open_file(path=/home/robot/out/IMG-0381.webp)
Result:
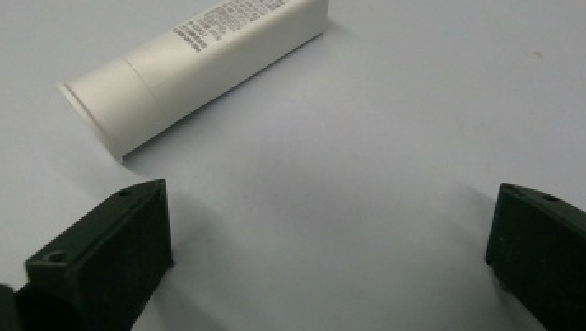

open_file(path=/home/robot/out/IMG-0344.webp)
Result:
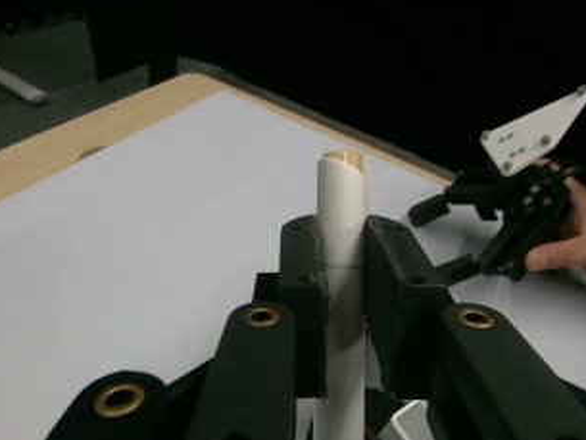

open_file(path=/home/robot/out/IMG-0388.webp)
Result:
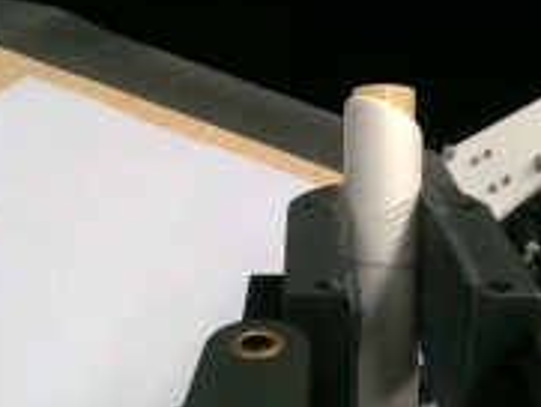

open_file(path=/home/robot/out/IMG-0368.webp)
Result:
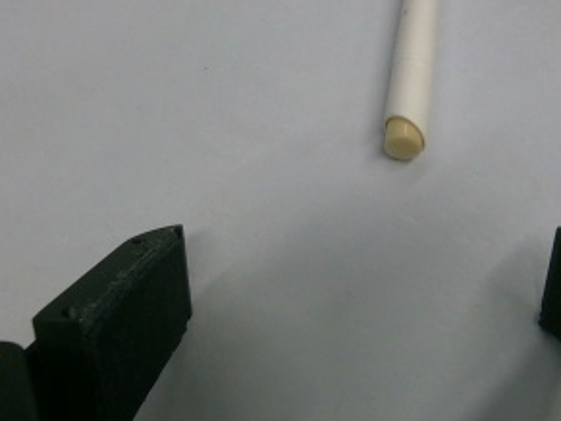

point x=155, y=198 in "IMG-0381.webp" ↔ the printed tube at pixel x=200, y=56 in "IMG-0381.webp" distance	4.8 cm
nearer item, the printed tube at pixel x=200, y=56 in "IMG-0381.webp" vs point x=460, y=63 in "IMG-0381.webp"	the printed tube at pixel x=200, y=56 in "IMG-0381.webp"
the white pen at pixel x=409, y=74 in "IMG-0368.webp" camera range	12.5 cm
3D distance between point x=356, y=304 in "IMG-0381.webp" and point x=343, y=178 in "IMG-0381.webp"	3.6 cm
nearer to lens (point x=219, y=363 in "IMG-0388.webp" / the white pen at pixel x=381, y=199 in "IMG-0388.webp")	point x=219, y=363 in "IMG-0388.webp"
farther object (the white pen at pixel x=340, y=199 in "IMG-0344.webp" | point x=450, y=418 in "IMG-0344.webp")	the white pen at pixel x=340, y=199 in "IMG-0344.webp"
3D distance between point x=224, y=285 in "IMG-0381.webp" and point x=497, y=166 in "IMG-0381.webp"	9.0 cm
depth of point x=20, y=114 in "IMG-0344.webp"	173.9 cm
